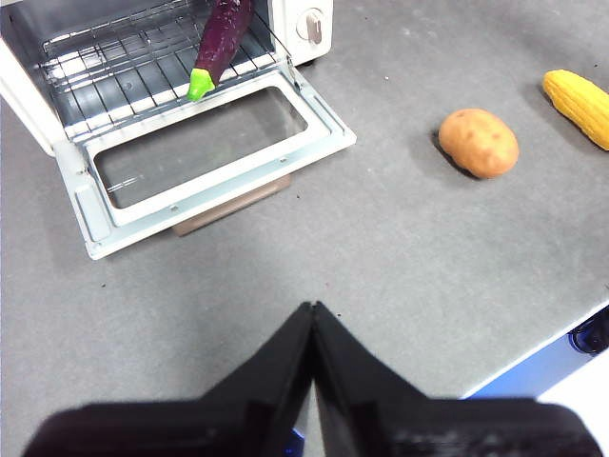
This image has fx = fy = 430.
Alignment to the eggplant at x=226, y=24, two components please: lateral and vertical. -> 9.2cm to the left / 11.3cm up.
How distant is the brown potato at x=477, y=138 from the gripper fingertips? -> 40.1cm.
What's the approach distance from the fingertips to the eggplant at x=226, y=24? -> 40.5cm.
